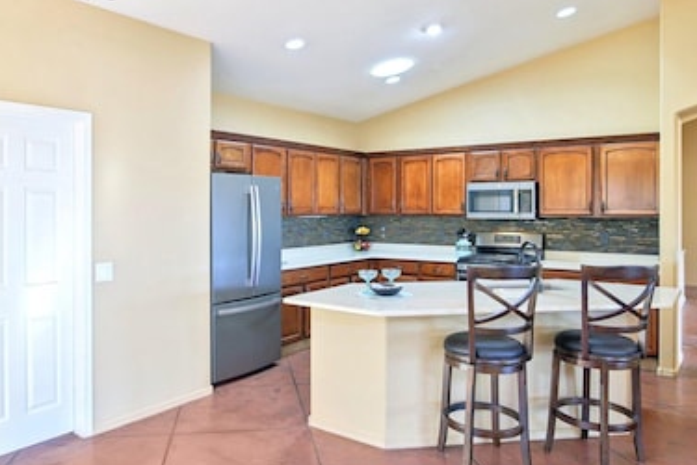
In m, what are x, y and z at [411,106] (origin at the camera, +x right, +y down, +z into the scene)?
(0.79, -1.62, 7.33)

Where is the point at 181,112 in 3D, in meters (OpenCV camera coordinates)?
(-1.30, -0.93, 4.27)

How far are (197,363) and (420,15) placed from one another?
3359 millimetres

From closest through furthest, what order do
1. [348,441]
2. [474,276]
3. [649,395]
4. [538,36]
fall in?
[474,276] → [348,441] → [649,395] → [538,36]

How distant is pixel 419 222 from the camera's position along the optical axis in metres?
7.50

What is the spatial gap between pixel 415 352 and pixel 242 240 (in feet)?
6.43

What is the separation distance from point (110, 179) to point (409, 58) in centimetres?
323

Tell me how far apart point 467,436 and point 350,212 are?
4362mm

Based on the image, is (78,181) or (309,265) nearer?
(78,181)

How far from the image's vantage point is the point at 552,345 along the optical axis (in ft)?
13.0

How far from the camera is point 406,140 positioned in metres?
7.41

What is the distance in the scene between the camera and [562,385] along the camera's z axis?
13.0ft

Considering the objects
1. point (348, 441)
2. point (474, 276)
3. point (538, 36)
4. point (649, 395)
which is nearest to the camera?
point (474, 276)

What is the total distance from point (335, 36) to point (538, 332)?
9.33 feet

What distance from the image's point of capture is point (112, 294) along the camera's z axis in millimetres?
3830

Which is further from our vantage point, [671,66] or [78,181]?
[671,66]

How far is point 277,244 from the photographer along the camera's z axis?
5338 millimetres

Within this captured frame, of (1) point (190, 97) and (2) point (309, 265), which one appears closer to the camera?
(1) point (190, 97)

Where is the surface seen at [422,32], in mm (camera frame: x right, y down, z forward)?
(647, -1775, 5043)

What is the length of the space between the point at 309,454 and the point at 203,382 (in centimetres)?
138

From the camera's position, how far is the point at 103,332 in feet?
12.4

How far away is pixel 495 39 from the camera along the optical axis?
5.60 m

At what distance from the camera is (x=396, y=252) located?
751 cm
